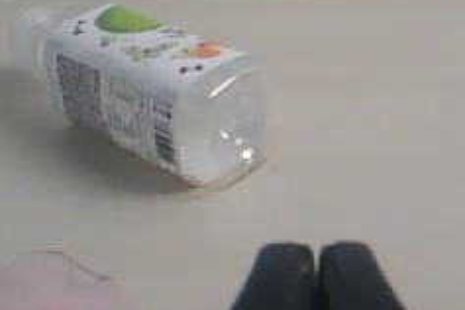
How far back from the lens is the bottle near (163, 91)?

About 46.4 cm

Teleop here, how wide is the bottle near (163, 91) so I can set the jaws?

About 6.6 cm

